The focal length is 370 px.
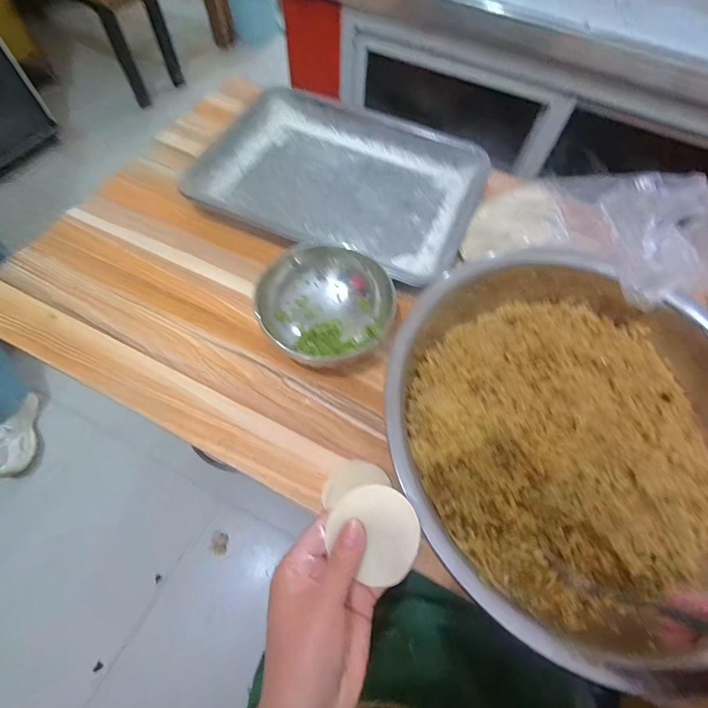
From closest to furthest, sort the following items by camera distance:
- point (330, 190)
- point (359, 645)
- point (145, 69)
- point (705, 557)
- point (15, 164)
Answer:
point (359, 645)
point (705, 557)
point (330, 190)
point (15, 164)
point (145, 69)

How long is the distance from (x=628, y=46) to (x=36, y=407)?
1.55m

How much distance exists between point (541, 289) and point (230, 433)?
1.283ft

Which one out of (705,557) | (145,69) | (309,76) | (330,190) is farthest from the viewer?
(145,69)

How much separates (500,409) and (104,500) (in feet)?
4.07

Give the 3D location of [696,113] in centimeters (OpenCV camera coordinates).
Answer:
(60.9, -42.8, 66.3)

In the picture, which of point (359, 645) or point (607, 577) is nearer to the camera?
point (359, 645)

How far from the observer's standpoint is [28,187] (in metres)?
1.63

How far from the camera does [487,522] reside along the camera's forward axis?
1.147 ft

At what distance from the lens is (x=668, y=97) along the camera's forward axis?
660mm

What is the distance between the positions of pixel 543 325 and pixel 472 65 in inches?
26.14

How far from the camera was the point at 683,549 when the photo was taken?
0.33 m

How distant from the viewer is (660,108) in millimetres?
681

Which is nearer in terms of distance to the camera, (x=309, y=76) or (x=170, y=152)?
(x=170, y=152)

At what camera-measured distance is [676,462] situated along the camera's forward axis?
35.6cm

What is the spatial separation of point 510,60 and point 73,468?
4.885 feet

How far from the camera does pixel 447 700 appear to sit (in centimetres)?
42.3

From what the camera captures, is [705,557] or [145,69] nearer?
[705,557]

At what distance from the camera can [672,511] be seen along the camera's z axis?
1.113ft

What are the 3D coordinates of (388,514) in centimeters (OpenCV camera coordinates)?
(2.2, 10.2, 23.6)

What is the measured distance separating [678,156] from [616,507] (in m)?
0.88

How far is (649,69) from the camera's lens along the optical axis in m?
0.64

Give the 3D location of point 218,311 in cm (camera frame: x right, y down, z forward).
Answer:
(-17.3, -5.4, 47.5)
